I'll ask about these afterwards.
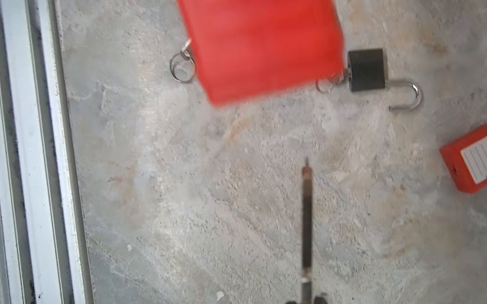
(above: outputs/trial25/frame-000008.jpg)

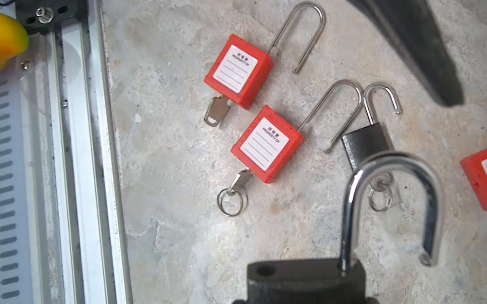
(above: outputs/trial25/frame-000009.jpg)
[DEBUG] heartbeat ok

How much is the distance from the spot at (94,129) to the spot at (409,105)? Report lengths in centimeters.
28.4cm
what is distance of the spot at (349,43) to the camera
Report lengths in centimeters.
25.9cm
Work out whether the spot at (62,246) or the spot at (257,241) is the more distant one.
the spot at (62,246)
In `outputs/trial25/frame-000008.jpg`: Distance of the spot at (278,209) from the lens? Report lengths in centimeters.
27.4cm
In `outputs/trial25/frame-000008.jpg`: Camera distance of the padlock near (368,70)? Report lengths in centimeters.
25.1cm
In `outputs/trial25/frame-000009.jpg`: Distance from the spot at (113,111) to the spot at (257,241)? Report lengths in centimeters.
17.7cm
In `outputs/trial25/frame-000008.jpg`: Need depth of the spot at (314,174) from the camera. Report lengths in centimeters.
26.9cm
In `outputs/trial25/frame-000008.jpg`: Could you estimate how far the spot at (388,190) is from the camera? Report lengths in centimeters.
26.0cm
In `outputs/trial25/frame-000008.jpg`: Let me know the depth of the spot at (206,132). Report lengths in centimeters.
28.4cm
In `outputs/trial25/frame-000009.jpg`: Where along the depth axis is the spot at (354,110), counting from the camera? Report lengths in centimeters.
25.1cm
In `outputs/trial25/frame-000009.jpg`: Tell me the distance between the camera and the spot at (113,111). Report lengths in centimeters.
32.8cm
